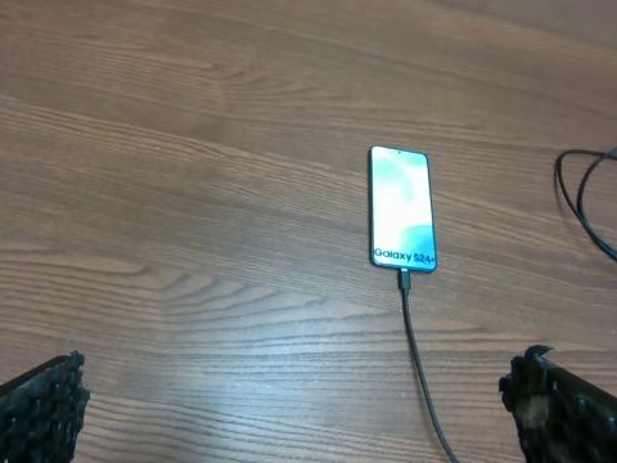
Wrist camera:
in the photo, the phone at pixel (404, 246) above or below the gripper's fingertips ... above
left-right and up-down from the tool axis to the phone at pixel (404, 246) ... right 13cm and down 15cm
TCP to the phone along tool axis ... 34cm
